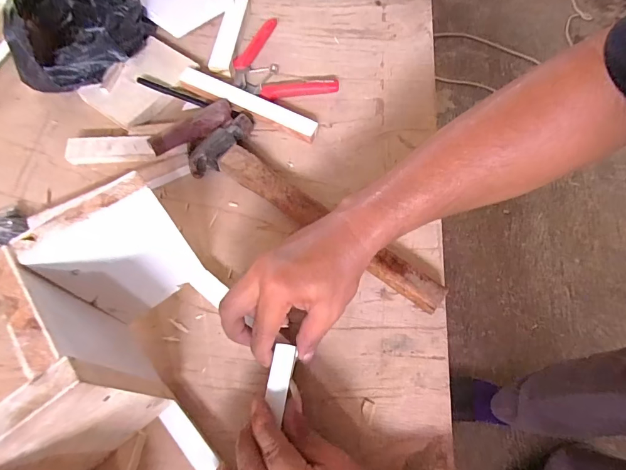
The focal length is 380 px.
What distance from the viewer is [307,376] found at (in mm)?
350

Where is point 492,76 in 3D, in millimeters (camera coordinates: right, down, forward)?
(672, -592, 1433)

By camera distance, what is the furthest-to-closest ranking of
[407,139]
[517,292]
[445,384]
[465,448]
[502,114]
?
1. [517,292]
2. [465,448]
3. [407,139]
4. [445,384]
5. [502,114]

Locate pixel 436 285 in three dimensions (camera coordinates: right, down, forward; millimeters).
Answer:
(118, 48, 364)

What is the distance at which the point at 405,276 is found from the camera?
369mm

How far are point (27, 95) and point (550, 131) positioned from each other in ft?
1.90

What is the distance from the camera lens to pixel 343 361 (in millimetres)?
357

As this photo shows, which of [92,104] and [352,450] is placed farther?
[92,104]

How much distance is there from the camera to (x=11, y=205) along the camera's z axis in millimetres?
423

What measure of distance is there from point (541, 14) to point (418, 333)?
172.3 centimetres

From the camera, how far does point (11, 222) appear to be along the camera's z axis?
39.7 centimetres

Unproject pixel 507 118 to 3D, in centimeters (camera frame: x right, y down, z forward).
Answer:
(15.0, -9.0, 29.5)

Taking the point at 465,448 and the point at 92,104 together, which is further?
the point at 465,448

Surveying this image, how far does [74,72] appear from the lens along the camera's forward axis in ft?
1.50

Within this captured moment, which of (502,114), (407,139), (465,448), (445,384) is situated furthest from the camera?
(465,448)

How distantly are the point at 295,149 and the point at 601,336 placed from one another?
108.1 centimetres

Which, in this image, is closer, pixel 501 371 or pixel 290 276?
pixel 290 276

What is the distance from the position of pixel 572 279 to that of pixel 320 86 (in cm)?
104.1

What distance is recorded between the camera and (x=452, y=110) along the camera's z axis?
129.5 cm

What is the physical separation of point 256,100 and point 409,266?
26.7 cm

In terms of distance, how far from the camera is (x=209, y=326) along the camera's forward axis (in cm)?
37.3

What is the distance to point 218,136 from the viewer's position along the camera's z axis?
436 mm

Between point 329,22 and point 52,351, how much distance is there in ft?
1.74
